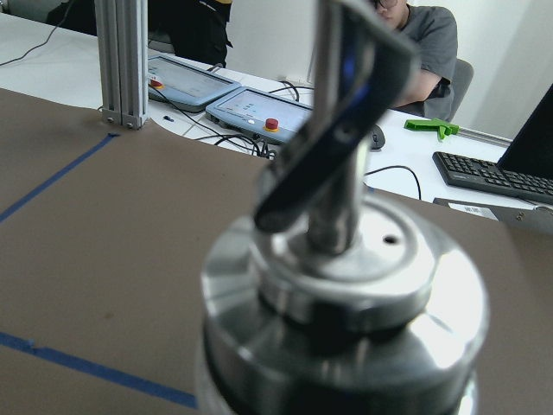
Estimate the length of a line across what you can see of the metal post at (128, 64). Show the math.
True size ≈ 6.6 cm
Edge pixels: (100, 65), (147, 64)
Apparent size = √((147 - 100)² + (65 - 64)²) = 47 px
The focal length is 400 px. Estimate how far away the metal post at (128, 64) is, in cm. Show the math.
Depth = focal length · true size / apparent size = 400 · 6.6 / 47 = 56.2 cm
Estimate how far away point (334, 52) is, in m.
0.109
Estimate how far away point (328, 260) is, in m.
0.133
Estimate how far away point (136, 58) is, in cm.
56.7
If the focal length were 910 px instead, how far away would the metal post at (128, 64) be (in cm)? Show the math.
Depth = focal length · true size / apparent size = 910 · 6.6 / 47 = 127.8 cm
